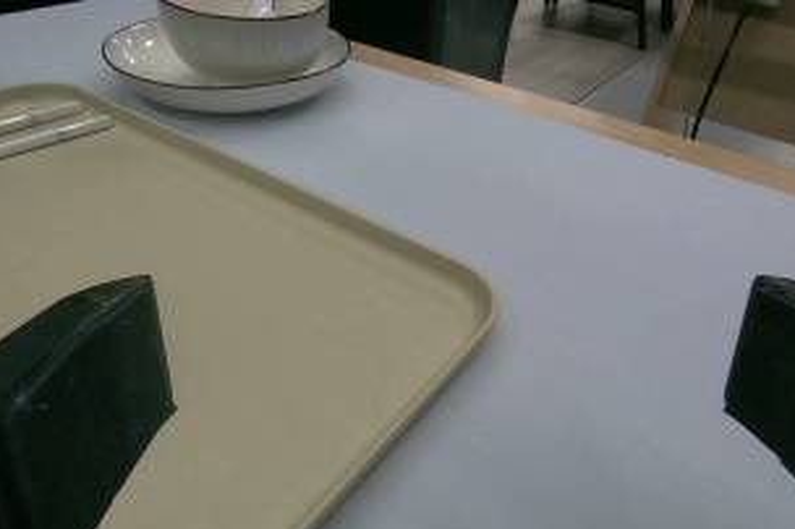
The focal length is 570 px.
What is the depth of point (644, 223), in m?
0.334
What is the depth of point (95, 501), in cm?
7.1
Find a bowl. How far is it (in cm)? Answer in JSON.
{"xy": [239, 45], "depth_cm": 36.8}
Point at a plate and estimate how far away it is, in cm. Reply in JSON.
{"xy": [192, 87], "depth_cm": 36.9}
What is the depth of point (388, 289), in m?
0.268
